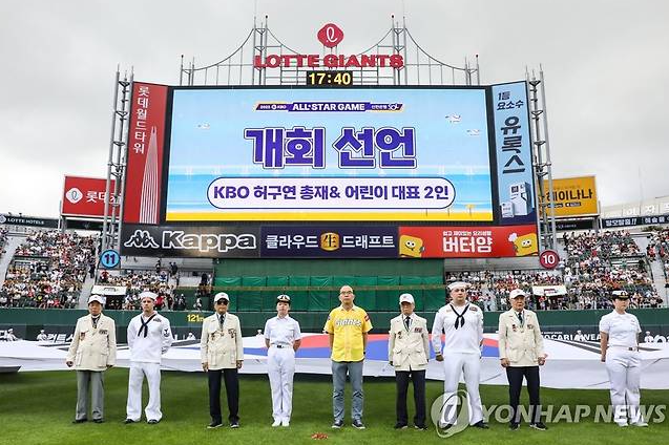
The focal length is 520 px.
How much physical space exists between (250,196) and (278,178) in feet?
4.89

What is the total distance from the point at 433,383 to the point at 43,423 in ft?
22.8

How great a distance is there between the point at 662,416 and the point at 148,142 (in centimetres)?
2207

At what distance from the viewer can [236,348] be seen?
7.37 m

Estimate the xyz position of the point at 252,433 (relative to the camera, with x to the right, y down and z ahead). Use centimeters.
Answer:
(-101, 260, 639)

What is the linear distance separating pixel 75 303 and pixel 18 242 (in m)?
15.2

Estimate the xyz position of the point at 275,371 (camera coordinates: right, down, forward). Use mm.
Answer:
(-821, 2075, 7246)

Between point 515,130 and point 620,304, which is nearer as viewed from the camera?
point 620,304

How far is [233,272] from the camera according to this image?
23.6 metres

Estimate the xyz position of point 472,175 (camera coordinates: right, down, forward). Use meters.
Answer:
(6.17, -2.10, 23.26)

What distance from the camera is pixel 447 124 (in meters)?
23.9

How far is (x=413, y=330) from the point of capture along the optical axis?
7.09 m

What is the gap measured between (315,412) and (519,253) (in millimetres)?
17216

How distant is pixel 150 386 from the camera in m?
7.21

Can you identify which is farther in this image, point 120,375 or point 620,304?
point 120,375

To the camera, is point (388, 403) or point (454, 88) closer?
point (388, 403)

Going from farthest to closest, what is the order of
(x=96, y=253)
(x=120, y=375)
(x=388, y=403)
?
(x=96, y=253) > (x=120, y=375) > (x=388, y=403)

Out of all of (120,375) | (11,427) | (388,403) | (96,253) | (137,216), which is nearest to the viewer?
(11,427)

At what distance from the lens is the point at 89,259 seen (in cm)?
3348

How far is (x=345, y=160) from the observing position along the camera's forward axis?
23478 millimetres

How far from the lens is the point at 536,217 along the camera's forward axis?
22.9 metres

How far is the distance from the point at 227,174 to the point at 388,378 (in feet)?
49.3

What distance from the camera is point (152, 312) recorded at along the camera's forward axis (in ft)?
25.8
